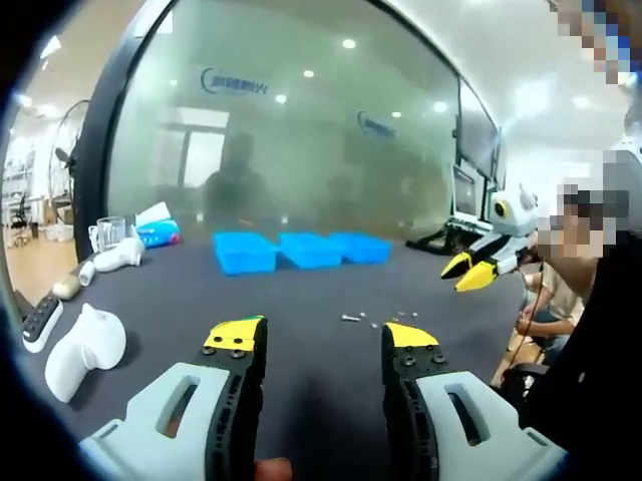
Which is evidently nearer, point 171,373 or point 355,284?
point 171,373

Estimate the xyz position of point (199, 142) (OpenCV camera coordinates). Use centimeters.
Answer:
(-40.8, -29.4, 53.7)

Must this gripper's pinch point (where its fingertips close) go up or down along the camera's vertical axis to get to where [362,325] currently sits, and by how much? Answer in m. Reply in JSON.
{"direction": "down", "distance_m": 0.089}

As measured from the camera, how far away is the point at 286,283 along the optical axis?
42.6cm

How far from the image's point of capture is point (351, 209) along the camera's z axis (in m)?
0.856

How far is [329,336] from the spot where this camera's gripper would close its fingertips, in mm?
176

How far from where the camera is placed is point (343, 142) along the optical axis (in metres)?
0.802

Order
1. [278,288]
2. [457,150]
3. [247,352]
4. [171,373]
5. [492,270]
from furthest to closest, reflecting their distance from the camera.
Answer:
[457,150], [278,288], [492,270], [247,352], [171,373]

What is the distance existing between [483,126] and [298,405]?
1.297 metres

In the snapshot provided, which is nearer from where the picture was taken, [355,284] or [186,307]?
[186,307]

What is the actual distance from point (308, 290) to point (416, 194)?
34.79 inches

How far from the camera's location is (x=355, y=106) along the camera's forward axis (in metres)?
0.810

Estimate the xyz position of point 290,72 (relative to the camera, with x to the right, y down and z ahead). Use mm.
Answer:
(-147, -640, 646)

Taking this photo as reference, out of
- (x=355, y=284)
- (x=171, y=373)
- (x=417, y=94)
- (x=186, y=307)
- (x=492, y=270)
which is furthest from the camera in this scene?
(x=417, y=94)

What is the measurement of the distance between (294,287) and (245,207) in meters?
0.357

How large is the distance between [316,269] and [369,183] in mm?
527

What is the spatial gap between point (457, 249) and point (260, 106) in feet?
3.048

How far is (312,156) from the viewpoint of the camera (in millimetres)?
744

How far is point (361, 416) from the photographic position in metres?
0.132

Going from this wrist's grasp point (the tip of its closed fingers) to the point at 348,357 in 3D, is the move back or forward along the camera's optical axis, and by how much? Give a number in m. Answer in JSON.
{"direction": "forward", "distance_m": 0.101}

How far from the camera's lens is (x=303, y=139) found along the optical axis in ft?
2.350

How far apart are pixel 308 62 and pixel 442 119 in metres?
0.997

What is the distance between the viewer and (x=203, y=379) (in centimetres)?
5.2

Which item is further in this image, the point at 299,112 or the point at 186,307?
the point at 299,112

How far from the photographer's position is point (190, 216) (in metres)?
0.556

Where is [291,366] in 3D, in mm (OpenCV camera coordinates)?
(-41, 146, 203)

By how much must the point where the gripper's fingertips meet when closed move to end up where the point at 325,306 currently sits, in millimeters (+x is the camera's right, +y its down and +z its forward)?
(-2, 77, 246)
